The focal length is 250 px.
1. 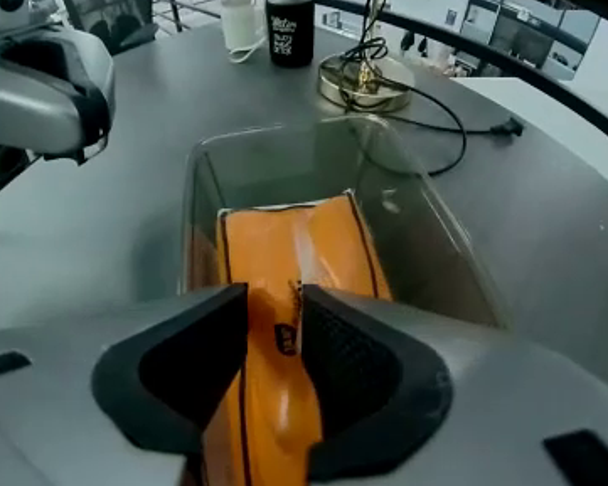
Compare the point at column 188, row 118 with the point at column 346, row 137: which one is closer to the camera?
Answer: point at column 346, row 137
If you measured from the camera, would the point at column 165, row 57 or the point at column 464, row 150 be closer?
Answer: point at column 464, row 150
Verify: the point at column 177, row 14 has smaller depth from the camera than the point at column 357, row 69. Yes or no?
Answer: no
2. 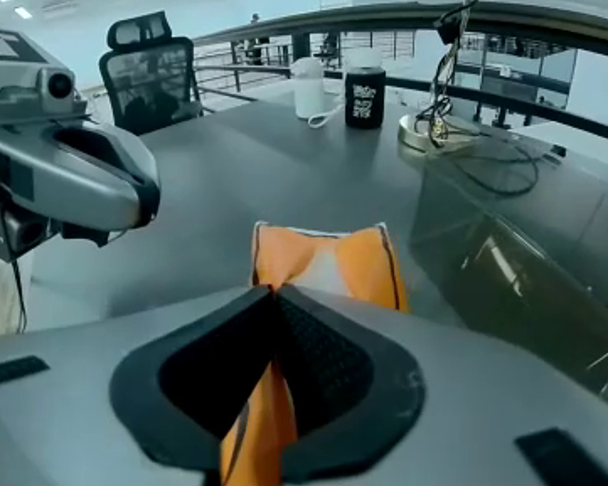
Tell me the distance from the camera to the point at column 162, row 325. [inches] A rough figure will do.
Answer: 3
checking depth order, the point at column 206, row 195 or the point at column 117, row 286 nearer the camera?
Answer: point at column 117, row 286
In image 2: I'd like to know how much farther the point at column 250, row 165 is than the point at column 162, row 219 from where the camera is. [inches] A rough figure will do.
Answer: 4
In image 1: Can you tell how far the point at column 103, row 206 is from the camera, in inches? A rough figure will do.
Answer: 9
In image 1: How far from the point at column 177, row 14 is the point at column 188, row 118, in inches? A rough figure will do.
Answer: 84
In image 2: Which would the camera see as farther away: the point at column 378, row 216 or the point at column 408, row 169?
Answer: point at column 408, row 169
